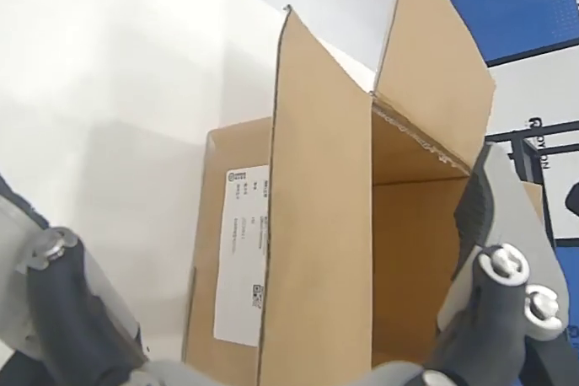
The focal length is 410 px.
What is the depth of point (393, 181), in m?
0.545
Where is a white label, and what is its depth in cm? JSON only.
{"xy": [243, 247], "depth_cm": 30.3}
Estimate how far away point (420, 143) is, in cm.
36.7
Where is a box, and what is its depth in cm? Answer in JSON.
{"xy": [325, 256], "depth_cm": 18.0}
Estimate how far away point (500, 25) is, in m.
3.195
